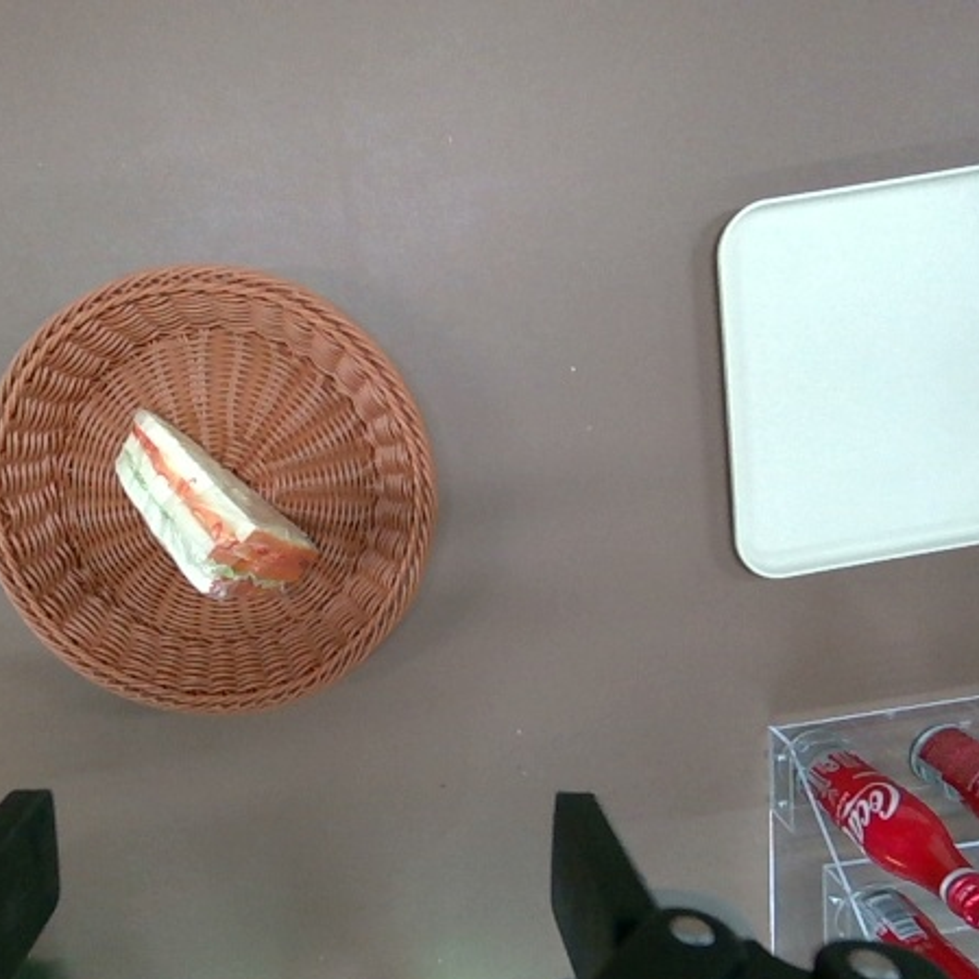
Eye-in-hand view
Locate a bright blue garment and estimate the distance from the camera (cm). I can't spot any bright blue garment.
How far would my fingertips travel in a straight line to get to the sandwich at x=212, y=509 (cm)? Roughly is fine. 34 cm away.
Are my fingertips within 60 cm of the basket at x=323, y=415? yes
